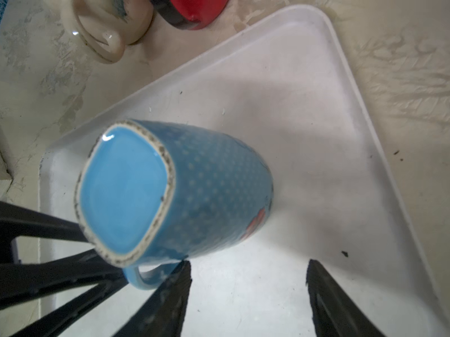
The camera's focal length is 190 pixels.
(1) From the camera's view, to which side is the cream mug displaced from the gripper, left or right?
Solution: Left.
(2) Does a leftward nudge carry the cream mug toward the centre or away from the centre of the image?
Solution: Away from the centre.
